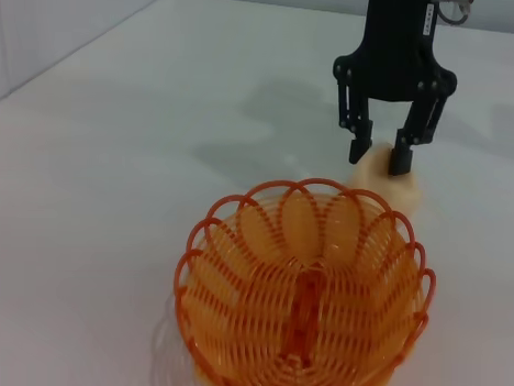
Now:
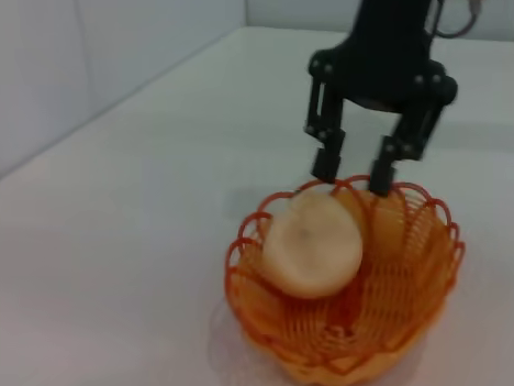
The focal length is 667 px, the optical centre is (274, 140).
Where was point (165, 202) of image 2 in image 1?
[95, 197]
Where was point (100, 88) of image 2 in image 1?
[18, 60]
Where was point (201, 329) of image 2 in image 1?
[141, 351]
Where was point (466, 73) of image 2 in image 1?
hidden
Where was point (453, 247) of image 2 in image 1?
[418, 273]
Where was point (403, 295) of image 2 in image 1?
[361, 315]
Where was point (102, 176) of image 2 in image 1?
[23, 164]
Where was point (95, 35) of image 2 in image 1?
[13, 1]
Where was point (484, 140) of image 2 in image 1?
hidden
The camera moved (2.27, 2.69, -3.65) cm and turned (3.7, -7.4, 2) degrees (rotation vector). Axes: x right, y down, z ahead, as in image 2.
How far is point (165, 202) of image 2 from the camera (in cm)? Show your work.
In image 1: (95, 197)
Lens distortion: small
Corrected for the turn = (95, 197) rotated by (-3.7, 7.4, -2) degrees = (187, 243)
Parallax in y = 243 - 202 = 41 px
Pixels from centre = 243 - 140 = 103 px
Depth = (focal length * move down - pixels from centre * move ahead) / parallax = (667 * 2.69 - 103 * (-3.65)) / 41 = (1794.23 - (-375.95)) / 41 = 2170.18 / 41 = 52.9 cm
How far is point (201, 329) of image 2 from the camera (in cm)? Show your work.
In image 1: (141, 351)
Lens distortion: small
Corrected for the turn = (141, 351) rotated by (-3.7, 7.4, -2) degrees = (235, 399)
Parallax in y = 399 - 329 = 70 px
Pixels from centre = 399 - 140 = 259 px
Depth = (focal length * move down - pixels from centre * move ahead) / parallax = (667 * 2.69 - 259 * (-3.65)) / 70 = (1794.23 - (-945.35)) / 70 = 2739.58 / 70 = 39.1 cm
